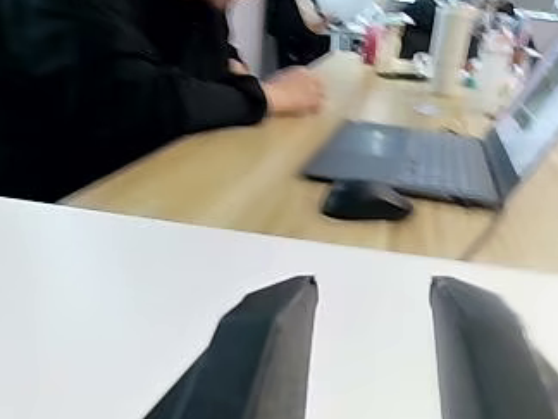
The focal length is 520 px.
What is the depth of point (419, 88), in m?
1.240
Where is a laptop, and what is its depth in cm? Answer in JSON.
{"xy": [438, 166], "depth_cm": 70.0}
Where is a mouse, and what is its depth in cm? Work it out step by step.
Location: (350, 200)
Endpoints: (324, 200), (409, 200)
Apparent size = 409 - 324 = 85 px
Actual size ≈ 8.8 cm
Depth = focal length · actual size / apparent size = 520 · 8.8 / 85 = 53.8 cm
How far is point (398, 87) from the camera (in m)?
1.232
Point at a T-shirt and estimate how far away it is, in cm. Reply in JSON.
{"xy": [90, 64], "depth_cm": 64.8}
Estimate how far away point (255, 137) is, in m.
0.796
